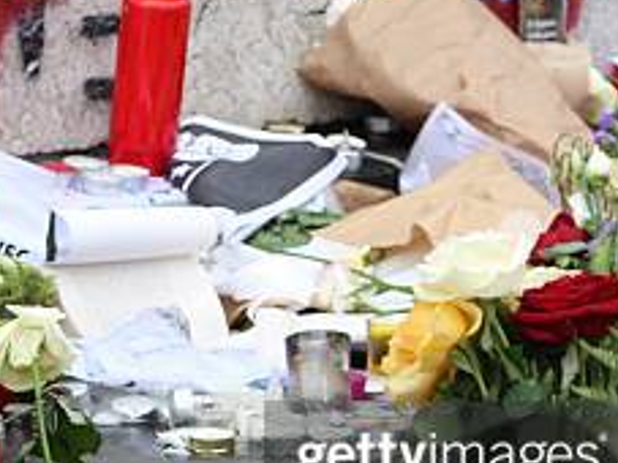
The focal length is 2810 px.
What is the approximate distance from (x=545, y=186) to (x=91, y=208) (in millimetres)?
1010

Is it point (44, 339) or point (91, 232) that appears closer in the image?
point (44, 339)

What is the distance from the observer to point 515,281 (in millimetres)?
4073

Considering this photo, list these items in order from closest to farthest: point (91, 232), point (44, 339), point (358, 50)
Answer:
point (44, 339) → point (91, 232) → point (358, 50)

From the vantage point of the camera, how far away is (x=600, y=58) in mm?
6866

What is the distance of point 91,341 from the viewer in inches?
189

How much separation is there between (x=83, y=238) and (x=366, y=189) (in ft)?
3.07

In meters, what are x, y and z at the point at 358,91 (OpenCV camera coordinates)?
(0.10, -0.30, 6.08)

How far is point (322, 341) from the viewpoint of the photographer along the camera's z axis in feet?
15.3

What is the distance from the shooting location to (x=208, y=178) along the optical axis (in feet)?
18.5

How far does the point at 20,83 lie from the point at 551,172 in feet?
3.77

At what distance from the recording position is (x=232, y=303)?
5.25 m

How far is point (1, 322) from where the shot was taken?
4315 millimetres

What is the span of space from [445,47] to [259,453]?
1862 mm

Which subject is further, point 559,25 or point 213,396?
point 559,25

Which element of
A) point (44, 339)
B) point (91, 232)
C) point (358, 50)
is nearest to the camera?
point (44, 339)

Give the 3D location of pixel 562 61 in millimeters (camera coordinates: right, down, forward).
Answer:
(563, -379, 6326)

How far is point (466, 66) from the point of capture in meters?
6.02

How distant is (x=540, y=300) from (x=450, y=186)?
4.76ft

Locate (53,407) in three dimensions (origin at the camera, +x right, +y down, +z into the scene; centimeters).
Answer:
(-38, 26, 413)

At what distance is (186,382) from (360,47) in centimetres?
155

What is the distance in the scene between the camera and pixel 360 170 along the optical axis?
5885 millimetres
